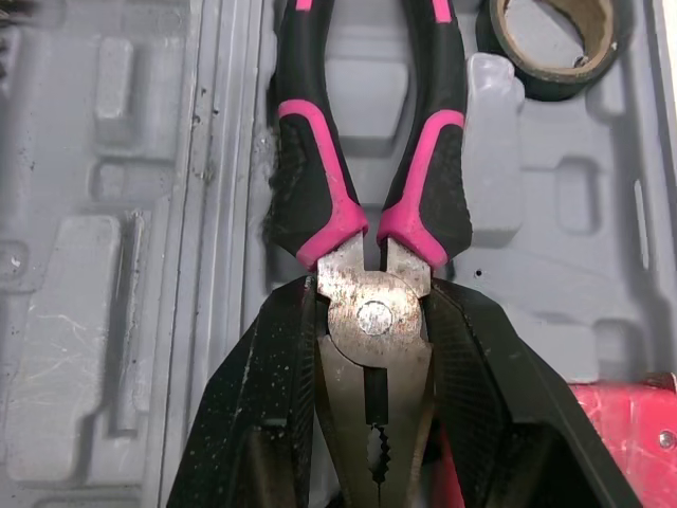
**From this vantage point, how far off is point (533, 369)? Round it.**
6 centimetres

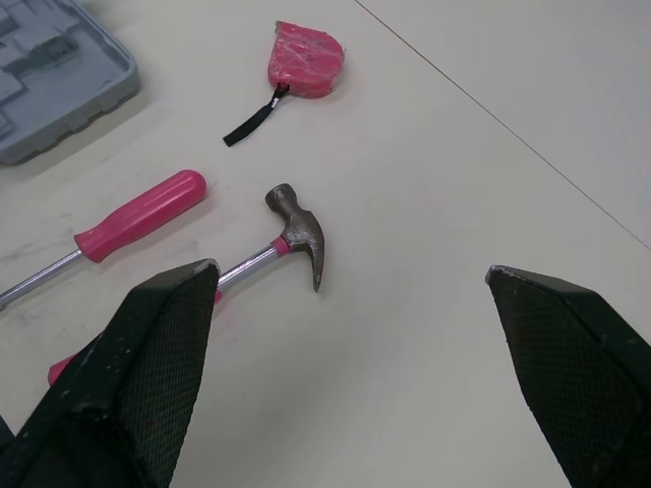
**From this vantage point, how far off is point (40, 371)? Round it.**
22 centimetres

